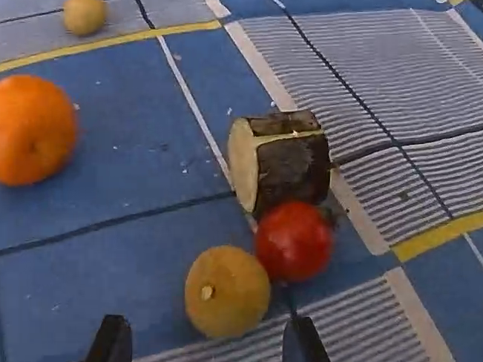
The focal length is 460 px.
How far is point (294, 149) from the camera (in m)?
0.141
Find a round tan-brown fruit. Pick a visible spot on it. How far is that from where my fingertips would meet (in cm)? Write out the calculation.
Where the fingertips would meet: pixel (204, 327), depth ≈ 13.1 cm
Round tan-brown fruit: pixel (227, 288), depth ≈ 12.4 cm
Ahead = object depth - fingertip depth = 12.4 - 13.1 = -0.7 cm
Right of the fingertips ≈ 0.6 cm
Down from the fingertips ≈ -1.3 cm
Distance = √(ahead² + right² + down²) = √((-0.7)² + 0.6² + (-1.3)²) = 1.6 cm
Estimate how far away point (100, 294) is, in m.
0.144
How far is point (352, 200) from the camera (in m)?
0.171
